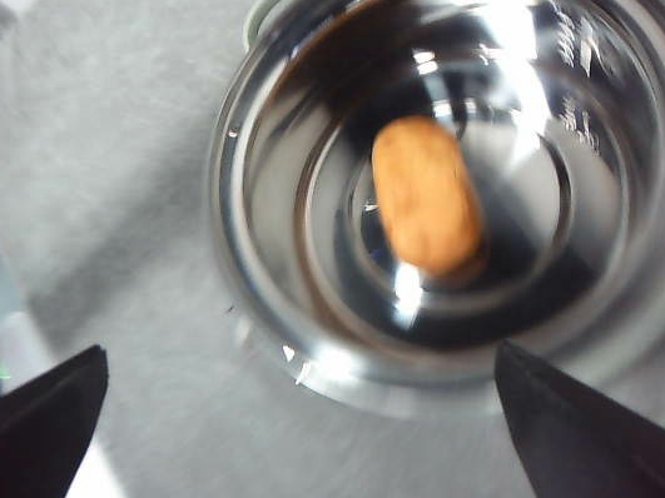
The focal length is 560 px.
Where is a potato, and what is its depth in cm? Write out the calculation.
Pixel: (427, 193)
Edge pixels: (399, 119), (450, 274)
Size in pixels = √((450 - 399)² + (274 - 119)²) = 163 px
Actual size ≈ 9.3 cm
Depth = focal length · actual size / size in pixels = 560 · 9.3 / 163 = 32.0 cm
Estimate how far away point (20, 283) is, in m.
0.541
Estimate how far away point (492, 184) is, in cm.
35.6
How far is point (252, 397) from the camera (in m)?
0.410
